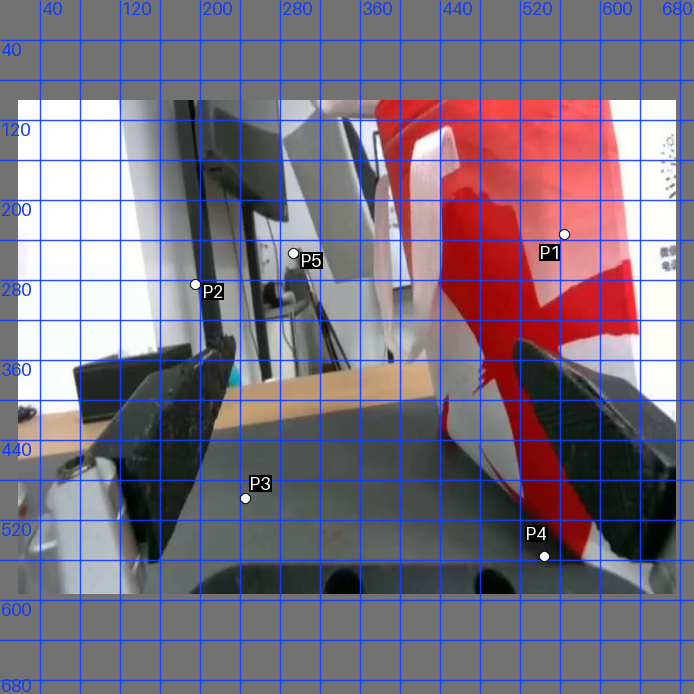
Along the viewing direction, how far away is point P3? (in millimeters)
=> 383
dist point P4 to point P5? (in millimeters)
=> 2873
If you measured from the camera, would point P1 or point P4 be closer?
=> point P1
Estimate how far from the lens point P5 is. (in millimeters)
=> 2961
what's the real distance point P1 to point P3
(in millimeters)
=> 359
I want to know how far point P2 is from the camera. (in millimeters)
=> 1043
